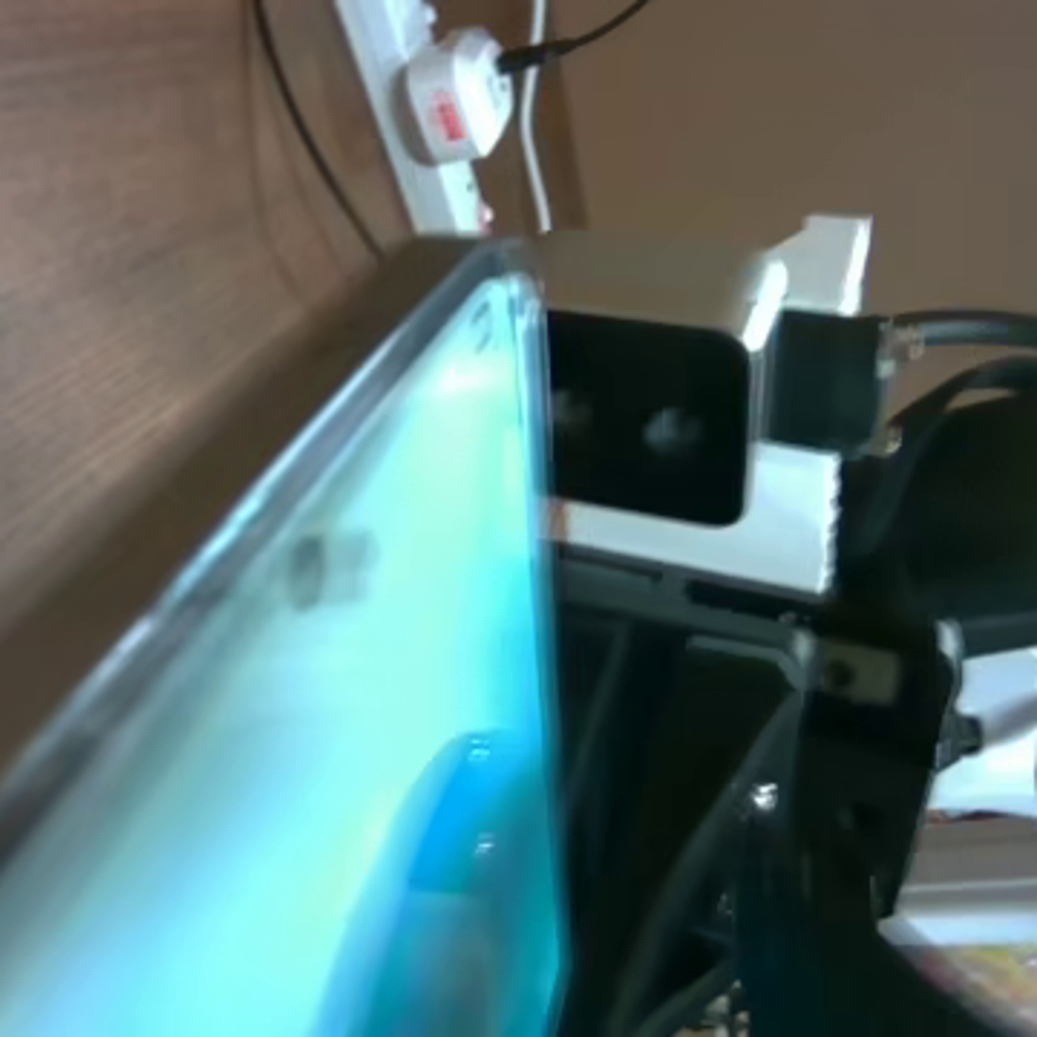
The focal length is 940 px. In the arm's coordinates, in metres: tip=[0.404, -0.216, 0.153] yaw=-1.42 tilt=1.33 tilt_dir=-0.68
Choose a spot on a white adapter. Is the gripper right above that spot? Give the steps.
White adapter: at (462, 99)
Where the gripper would land: left of the picture
Error right in the picture: about 0.231 m
Error up in the picture: about 0.302 m
Picture right, in the arm's axes = (cos(yaw), sin(yaw)) = (cos(-1.42), sin(-1.42)) = (0.150, -0.989)
Picture up, in the arm's axes = (-sin(yaw), cos(yaw)) = (0.989, 0.150)
Move = error right * picture right + error up * picture up = 0.231 * (0.150, -0.989) + 0.302 * (0.989, 0.150) = (0.333, -0.183) m
New position = tip + move = (0.404, -0.216) + (0.333, -0.183) = (0.737, -0.399) m
Length of the move = sqrt(0.333^2 + (-0.183)^2) = 0.380 m
Lined up (within 0.02 m)? 0.380 >= 0.02, so no
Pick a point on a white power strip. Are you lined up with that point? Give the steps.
White power strip: at (447, 191)
Where the gripper would land: left of the picture
Error right in the picture: about 0.279 m
Error up in the picture: about 0.290 m
Picture right, in the arm's axes = (cos(yaw), sin(yaw)) = (cos(-1.42), sin(-1.42)) = (0.150, -0.989)
Picture up, in the arm's axes = (-sin(yaw), cos(yaw)) = (0.989, 0.150)
Move = error right * picture right + error up * picture up = 0.279 * (0.150, -0.989) + 0.290 * (0.989, 0.150) = (0.329, -0.232) m
New position = tip + move = (0.404, -0.216) + (0.329, -0.232) = (0.733, -0.448) m
Length of the move = sqrt(0.329^2 + (-0.232)^2) = 0.403 m
Lined up (within 0.02 m)? 0.403 >= 0.02, so no
